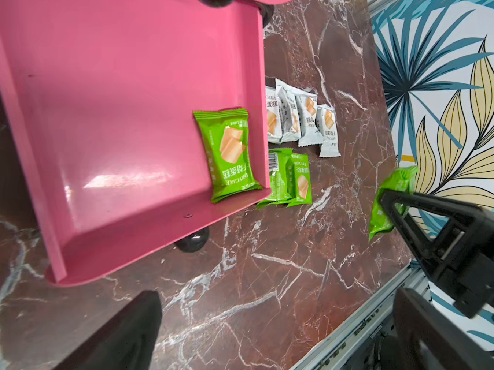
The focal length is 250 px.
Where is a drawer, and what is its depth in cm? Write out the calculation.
Position in the image: (96, 93)
Endpoints: (7, 116), (263, 44)
Apparent size = √((263 − 7)² + (116 − 44)²) = 266 px
Actual size ≈ 17.7 cm
Depth = focal length × actual size / apparent size = 250 × 17.7 / 266 = 16.6 cm
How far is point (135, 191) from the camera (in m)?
0.19
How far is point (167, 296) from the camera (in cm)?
22.4
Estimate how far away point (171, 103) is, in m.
0.20
